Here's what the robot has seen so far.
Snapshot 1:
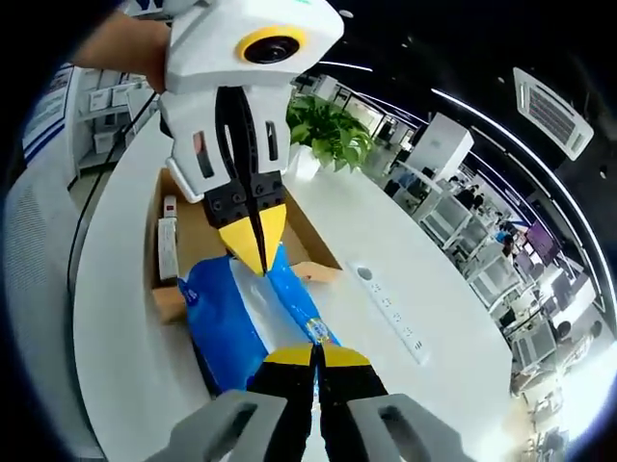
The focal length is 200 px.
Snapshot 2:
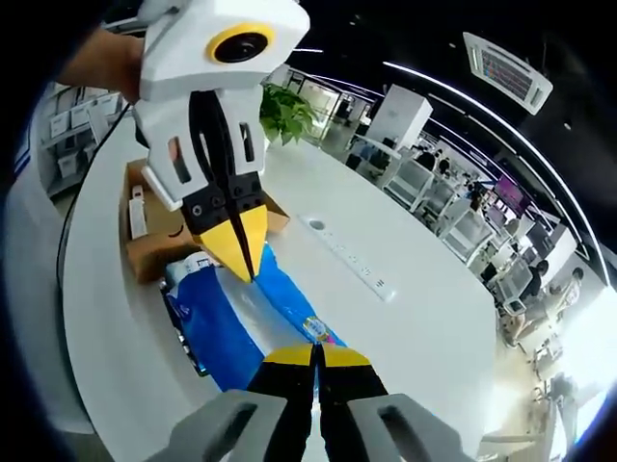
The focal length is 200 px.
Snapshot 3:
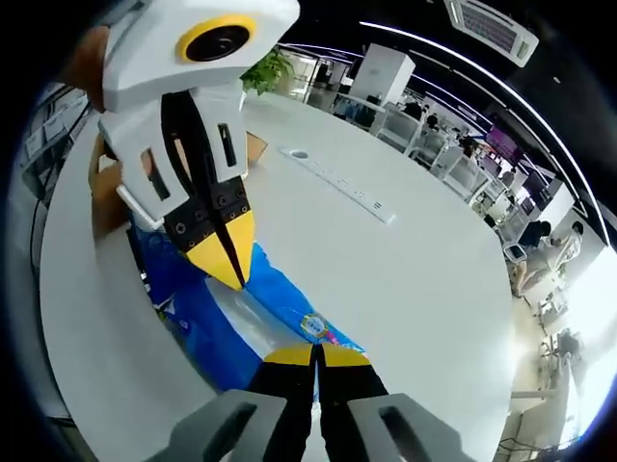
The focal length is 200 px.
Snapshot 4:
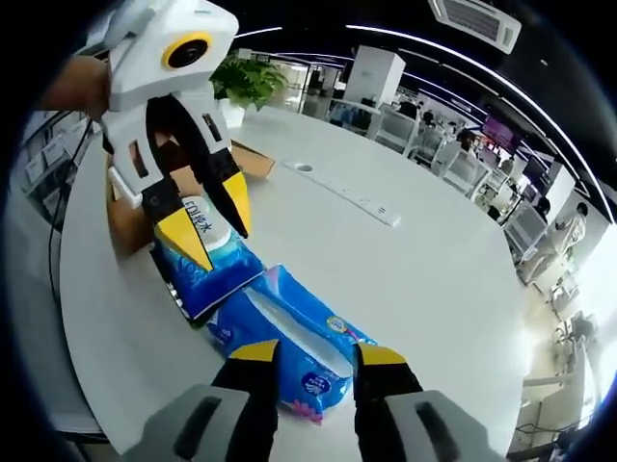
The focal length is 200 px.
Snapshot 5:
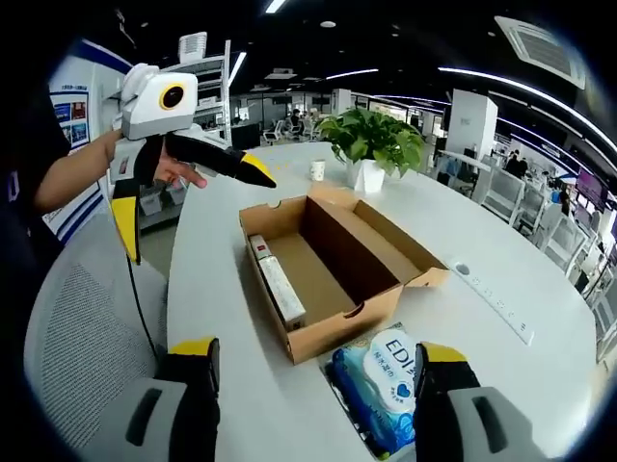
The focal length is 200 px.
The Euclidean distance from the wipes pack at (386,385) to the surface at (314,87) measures 7.070 meters.
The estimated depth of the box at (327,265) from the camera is 0.389 meters.
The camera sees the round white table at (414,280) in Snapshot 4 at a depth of 0.298 meters.
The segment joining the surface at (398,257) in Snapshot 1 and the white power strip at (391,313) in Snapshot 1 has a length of 0.235 meters.
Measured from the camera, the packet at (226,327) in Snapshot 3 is 0.119 meters away.
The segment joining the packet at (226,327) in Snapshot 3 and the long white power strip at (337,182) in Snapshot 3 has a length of 0.353 meters.
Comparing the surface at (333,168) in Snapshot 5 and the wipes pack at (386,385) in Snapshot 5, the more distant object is the surface at (333,168) in Snapshot 5.
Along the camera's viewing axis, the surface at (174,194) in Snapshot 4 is 0.098 meters out.
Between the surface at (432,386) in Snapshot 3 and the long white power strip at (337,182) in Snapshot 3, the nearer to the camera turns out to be the surface at (432,386) in Snapshot 3.
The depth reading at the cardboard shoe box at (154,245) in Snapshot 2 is 0.210 meters.
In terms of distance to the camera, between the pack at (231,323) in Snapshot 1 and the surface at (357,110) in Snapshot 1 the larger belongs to the surface at (357,110) in Snapshot 1.
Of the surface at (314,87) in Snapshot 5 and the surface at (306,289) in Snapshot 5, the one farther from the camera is the surface at (314,87) in Snapshot 5.
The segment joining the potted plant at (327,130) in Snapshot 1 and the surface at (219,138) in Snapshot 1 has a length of 0.568 meters.
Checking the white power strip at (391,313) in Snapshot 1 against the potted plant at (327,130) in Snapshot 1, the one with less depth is the white power strip.
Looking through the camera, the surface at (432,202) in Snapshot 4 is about 0.532 meters away.
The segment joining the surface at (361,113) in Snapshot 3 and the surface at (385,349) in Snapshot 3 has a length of 4.634 meters.
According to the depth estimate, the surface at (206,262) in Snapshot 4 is 0.118 meters from the camera.
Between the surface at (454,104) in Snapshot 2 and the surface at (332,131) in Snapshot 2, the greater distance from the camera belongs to the surface at (332,131) in Snapshot 2.
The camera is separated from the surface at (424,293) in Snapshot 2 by 0.480 meters.
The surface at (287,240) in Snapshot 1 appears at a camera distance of 0.407 meters.
